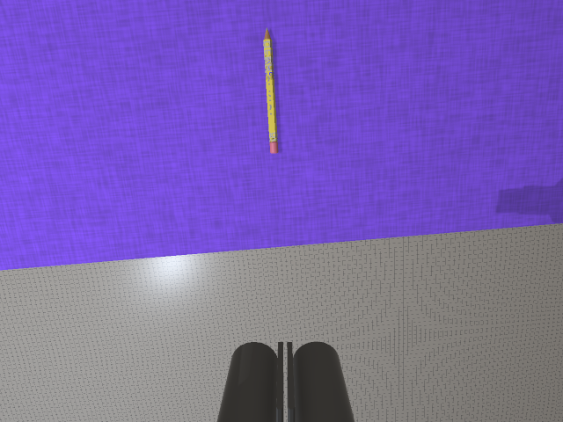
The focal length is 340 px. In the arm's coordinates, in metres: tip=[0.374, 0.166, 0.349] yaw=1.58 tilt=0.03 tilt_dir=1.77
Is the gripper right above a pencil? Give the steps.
Pencil: pixel (270, 92)
Where the gripper would land: (276, 193)
Error right in the picture ≈ -0.005 m
Error up in the picture ≈ 0.109 m
Picture right, in the arm's axes = (cos(yaw), sin(yaw)) = (cos(1.58), sin(1.58)) = (-0.009, 1.000)
Picture up, in the arm's axes = (-sin(yaw), cos(yaw)) = (-1.000, -0.009)
Move = error right × picture right + error up × picture up = -0.005 × (-0.009, 1.000) + 0.109 × (-1.000, -0.009) = (-0.109, -0.006) m
Target = tip + move = (0.374, 0.166) + (-0.109, -0.006) = (0.265, 0.160) m
Length of the move = √((-0.109)² + (-0.006)²) = 0.109 m
Lined up (within 0.02 m)? 0.109 ≥ 0.02, so no
